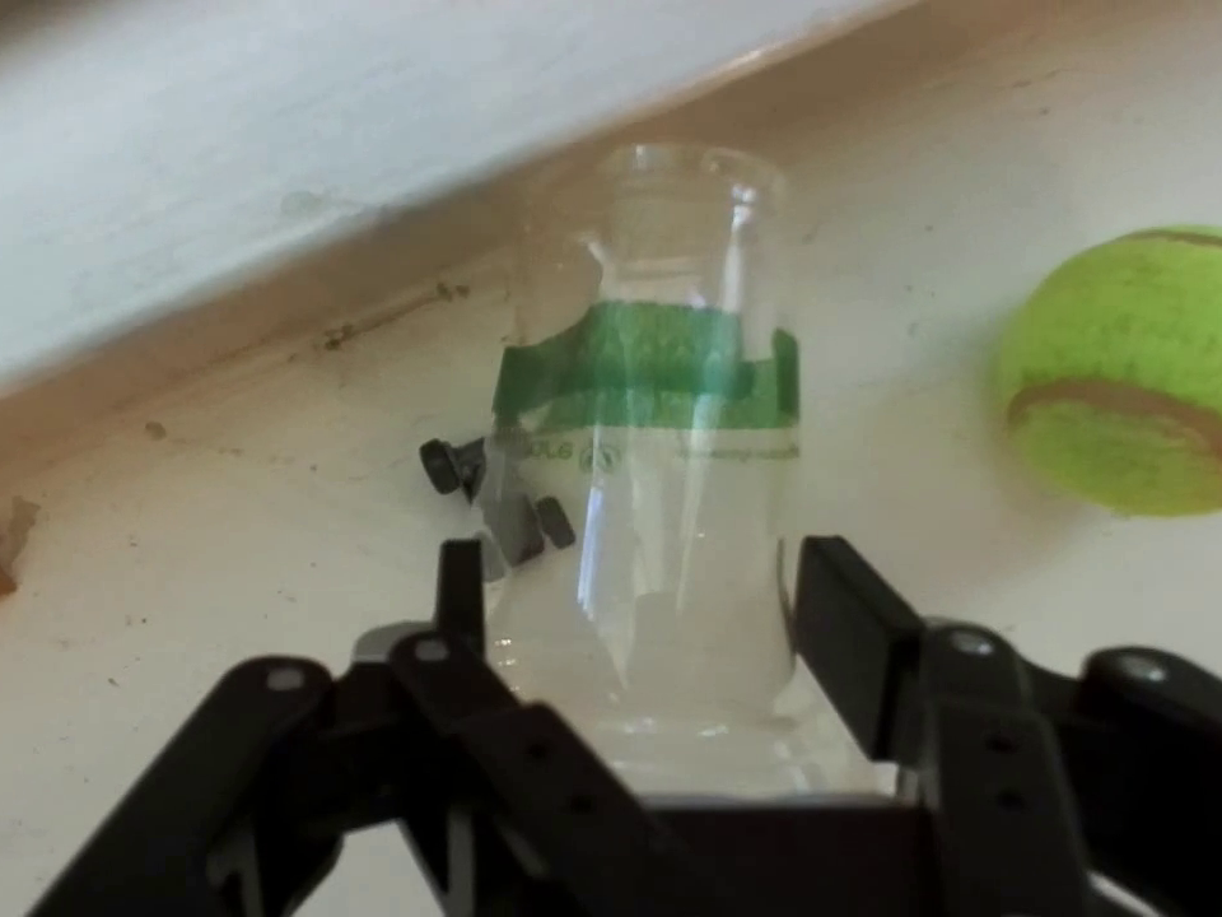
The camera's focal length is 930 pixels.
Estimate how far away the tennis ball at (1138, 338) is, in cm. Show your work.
Real size: about 5.9 cm
Opposite edges: (1138, 232), (1138, 515)
Size in pixels = 515 - 232 = 283 px
Distance from the camera = focal length * real size / size in pixels = 930 * 5.9 / 283 = 19.4 cm
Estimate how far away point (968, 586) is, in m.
0.242
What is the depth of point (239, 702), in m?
0.111
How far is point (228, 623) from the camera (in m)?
0.236
